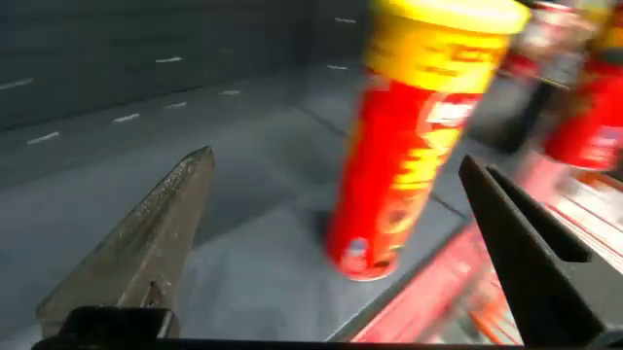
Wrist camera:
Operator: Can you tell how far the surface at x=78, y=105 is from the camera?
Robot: Approx. 283 mm
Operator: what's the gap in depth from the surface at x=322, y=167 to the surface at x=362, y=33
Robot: Approx. 101 mm
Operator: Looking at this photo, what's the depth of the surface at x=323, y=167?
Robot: Approx. 369 mm
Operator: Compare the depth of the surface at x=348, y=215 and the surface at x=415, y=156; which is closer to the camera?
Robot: The surface at x=415, y=156
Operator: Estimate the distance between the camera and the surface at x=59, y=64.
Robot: Approx. 260 mm
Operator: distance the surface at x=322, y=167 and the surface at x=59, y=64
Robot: Approx. 259 mm
